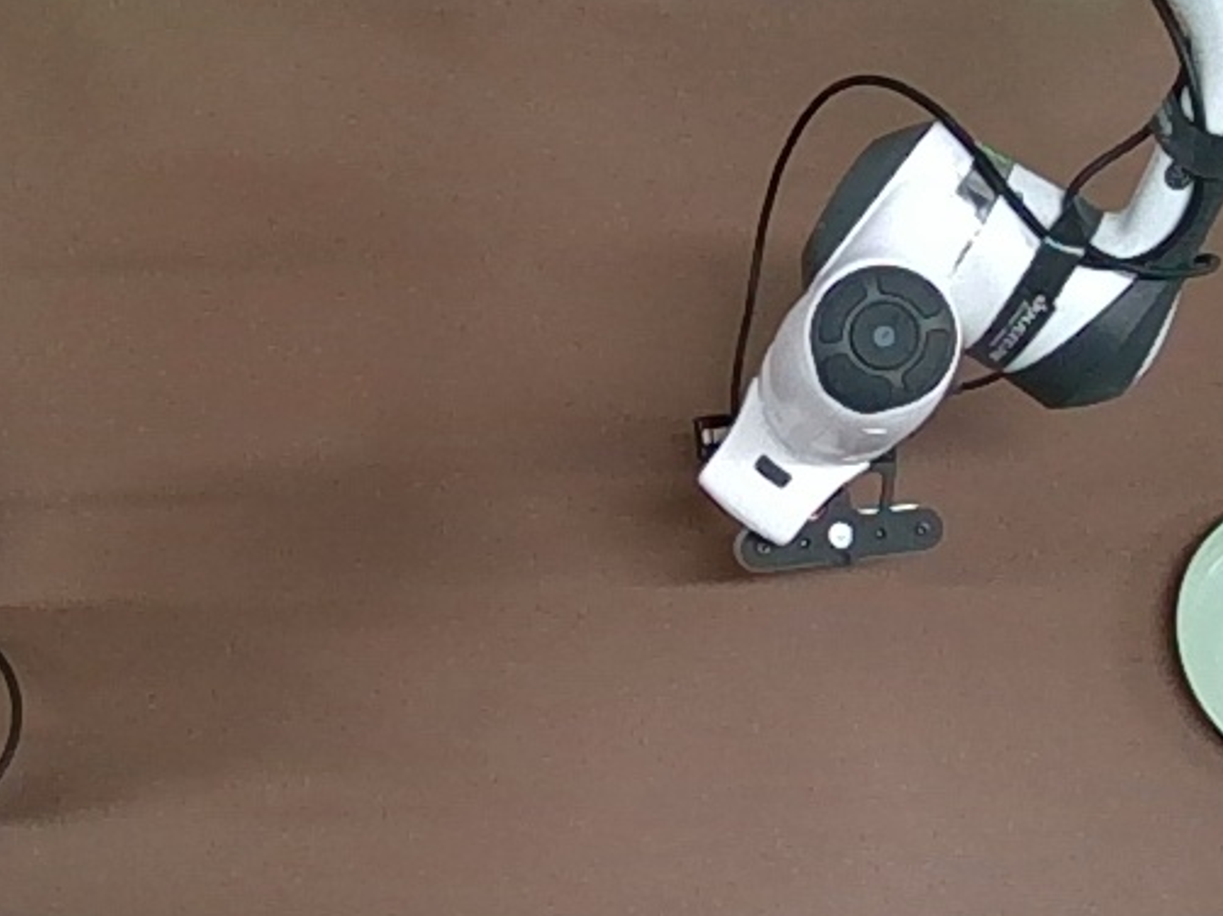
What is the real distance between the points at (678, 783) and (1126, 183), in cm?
56.3
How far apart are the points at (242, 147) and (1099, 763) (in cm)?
75.1
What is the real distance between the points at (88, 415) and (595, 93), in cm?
44.5
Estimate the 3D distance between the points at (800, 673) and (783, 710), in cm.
2.7
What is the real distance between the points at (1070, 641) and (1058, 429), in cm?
15.3
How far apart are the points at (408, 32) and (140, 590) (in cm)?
47.1
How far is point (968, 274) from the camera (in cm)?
79.0
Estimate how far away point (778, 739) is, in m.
1.049
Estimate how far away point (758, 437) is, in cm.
88.7
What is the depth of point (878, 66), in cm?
121.5
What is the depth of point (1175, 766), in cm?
104.5
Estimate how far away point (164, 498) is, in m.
1.105
